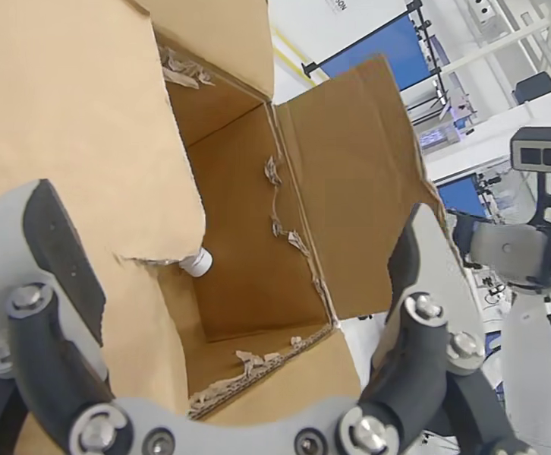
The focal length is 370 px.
**Question:** Depth-wise, the point at <260, 205> or the point at <103, 129>: which comes first?
**Answer:** the point at <103, 129>

**Question:** Depth-wise, the point at <338, 152> or the point at <119, 282>: which comes first?
**Answer:** the point at <119, 282>

**Question:** Depth-wise, the point at <105, 173> or the point at <272, 193>: which comes first?
**Answer:** the point at <105, 173>

**Question:** I want to know how far the point at <149, 169> is from the camera. A rough figure will do.
**Answer:** 19 centimeters

**Question:** Taking depth into account, what's the distance between the point at <103, 129> and the point at <149, 169>? A rough figure will do.
**Answer:** 3 centimeters

